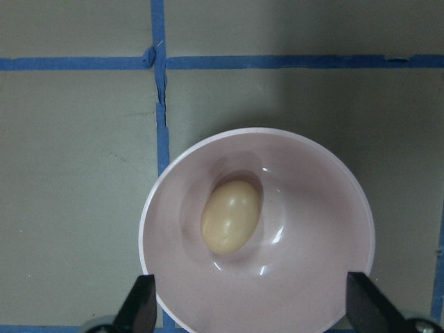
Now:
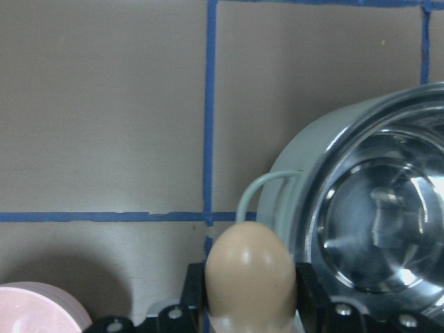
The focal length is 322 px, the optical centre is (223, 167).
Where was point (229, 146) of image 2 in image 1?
out of view
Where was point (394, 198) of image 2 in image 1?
out of view
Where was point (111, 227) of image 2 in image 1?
[333, 76]
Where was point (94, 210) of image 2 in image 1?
[312, 51]
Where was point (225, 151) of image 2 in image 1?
out of view
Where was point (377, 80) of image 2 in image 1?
out of view
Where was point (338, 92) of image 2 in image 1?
out of view
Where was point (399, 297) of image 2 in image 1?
out of view
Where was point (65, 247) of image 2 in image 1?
[272, 102]
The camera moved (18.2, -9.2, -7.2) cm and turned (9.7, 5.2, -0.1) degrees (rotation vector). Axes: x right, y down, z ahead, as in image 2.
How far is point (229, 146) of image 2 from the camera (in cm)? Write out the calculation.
Match in image 1: out of view, so can't triangulate
Estimated depth ~ 34.9 cm
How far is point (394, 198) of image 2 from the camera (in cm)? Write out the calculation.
Match in image 1: out of view, so can't triangulate
Estimated depth ~ 32.5 cm
